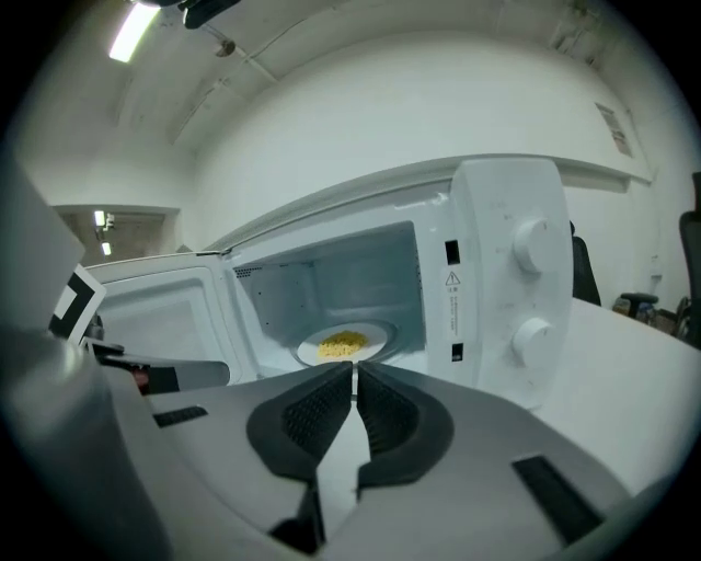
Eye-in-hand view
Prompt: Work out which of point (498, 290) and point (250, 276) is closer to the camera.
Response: point (498, 290)

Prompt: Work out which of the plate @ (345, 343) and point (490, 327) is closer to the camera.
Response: point (490, 327)

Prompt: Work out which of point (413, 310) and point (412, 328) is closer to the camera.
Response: point (412, 328)

